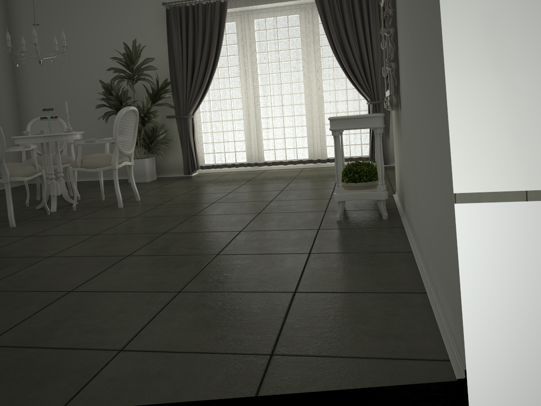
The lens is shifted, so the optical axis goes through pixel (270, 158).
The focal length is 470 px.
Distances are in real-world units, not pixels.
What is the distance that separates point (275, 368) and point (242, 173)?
18.8 feet

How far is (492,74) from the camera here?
4212 millimetres

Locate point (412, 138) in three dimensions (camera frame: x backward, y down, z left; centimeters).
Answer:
(-265, -11, -81)

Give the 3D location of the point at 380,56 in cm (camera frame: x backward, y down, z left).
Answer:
(-645, -141, -151)

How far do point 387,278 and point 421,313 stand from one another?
0.42 m

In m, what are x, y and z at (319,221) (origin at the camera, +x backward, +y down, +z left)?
(-3.63, 0.49, -0.38)

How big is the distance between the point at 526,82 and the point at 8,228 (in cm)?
488

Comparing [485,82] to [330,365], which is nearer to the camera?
[330,365]

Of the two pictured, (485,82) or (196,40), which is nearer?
(485,82)

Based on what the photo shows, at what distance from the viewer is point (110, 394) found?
1487 millimetres

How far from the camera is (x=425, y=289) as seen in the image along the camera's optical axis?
215 centimetres

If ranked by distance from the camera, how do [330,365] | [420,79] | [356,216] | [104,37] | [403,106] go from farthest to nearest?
[104,37]
[356,216]
[403,106]
[420,79]
[330,365]

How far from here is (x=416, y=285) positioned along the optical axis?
220 cm

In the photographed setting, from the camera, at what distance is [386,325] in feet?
5.95

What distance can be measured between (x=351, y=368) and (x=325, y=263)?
110 centimetres

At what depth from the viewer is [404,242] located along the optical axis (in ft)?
9.52

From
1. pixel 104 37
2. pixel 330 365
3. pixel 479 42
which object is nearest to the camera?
pixel 330 365

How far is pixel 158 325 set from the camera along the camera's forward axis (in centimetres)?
197

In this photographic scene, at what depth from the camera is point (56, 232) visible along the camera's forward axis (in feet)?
13.0

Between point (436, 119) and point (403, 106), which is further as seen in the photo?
point (403, 106)

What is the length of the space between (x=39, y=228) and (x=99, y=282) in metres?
1.96

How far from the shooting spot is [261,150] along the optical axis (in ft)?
23.2

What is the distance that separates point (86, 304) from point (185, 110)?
5010mm
